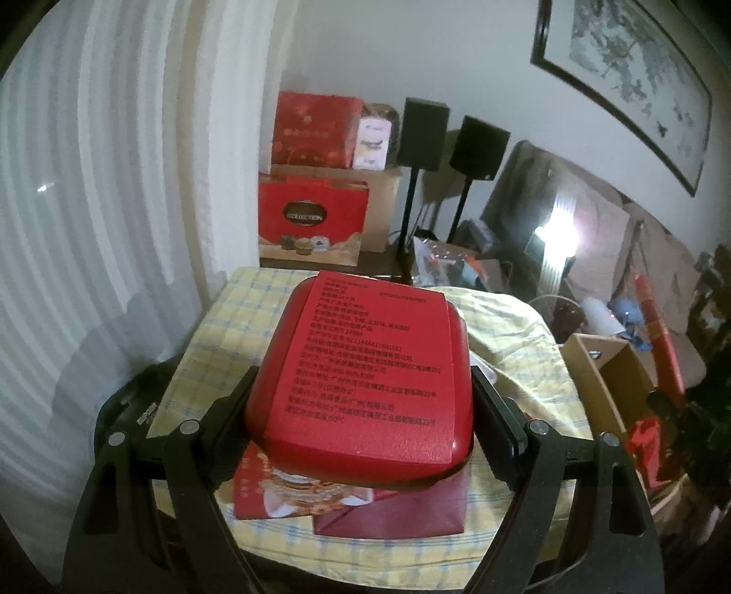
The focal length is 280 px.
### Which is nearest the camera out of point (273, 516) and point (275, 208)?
point (273, 516)

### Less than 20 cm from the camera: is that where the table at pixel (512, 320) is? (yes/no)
no

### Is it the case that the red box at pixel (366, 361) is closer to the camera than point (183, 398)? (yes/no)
yes

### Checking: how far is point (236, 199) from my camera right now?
51.1 cm

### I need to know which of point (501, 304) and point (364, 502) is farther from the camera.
point (501, 304)

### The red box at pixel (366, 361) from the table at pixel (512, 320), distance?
48.0 cm

